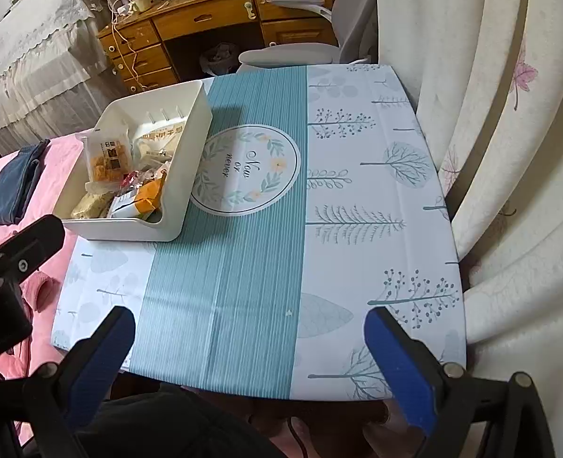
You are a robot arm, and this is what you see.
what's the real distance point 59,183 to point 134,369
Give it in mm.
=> About 778 millimeters
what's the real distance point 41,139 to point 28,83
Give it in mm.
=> About 484 millimeters
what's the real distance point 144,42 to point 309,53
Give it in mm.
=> About 1011 millimeters
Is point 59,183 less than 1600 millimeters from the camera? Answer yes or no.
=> Yes
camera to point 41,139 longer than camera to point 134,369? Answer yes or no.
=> Yes
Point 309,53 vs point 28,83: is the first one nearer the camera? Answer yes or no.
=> Yes
